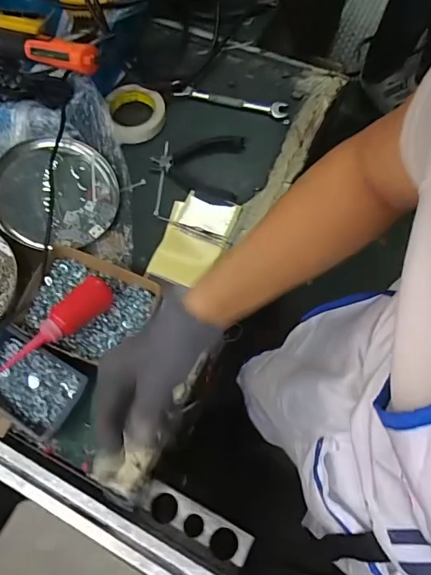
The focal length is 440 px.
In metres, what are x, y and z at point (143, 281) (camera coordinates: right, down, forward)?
(-0.101, -0.008, 0.610)

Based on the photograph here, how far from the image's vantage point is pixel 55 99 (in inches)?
28.98

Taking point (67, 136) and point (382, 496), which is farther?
point (67, 136)

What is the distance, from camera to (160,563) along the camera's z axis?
52.0 centimetres

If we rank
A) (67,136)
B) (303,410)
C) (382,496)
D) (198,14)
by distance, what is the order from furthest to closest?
(198,14) → (67,136) → (303,410) → (382,496)

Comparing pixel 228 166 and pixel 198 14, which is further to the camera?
pixel 198 14

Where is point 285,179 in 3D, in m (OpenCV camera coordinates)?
(0.107, -0.169, 0.708)

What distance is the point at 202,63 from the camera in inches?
32.31

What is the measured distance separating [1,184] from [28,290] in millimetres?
188

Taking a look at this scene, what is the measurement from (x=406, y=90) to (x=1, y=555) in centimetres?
188.3

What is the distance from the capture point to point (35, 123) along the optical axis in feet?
2.19

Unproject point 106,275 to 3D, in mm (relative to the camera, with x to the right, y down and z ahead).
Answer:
(-159, -17, 625)

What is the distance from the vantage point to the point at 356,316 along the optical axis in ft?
1.41

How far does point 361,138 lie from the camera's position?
14.42 inches

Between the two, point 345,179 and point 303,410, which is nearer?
point 345,179

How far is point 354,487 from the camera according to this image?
0.36 metres

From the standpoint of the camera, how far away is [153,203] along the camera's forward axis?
70.4cm

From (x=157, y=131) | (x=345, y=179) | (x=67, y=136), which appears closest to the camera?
(x=345, y=179)

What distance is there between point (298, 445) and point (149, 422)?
177 mm

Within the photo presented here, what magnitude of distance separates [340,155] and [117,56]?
22.39 inches

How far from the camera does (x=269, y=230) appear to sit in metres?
0.37

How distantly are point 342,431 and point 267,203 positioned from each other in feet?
1.31

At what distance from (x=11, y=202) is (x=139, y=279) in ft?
0.77
